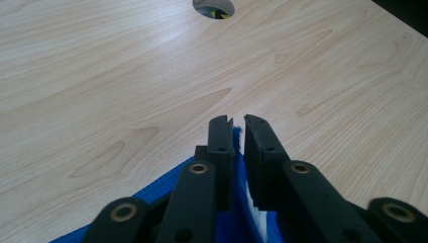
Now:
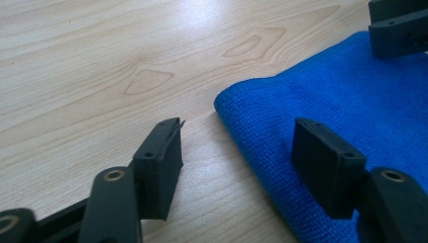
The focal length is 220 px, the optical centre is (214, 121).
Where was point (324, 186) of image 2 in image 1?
on the gripper
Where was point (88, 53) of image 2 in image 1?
out of view
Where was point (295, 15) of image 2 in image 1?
[175, 107]
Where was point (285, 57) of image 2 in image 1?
[149, 167]
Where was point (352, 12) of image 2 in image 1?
[244, 95]
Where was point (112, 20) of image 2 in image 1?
out of view
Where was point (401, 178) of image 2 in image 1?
on the gripper
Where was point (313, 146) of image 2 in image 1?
on the gripper
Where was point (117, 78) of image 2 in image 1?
out of view
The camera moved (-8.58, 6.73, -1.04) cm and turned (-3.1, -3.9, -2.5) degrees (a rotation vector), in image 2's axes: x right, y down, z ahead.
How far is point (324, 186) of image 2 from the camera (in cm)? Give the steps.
Match in image 1: it moves with the camera, so can't triangulate
Depth ~ 7.3 cm
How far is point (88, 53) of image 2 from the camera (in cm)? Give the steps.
Match in image 1: out of view, so can't triangulate
Depth ~ 13.5 cm
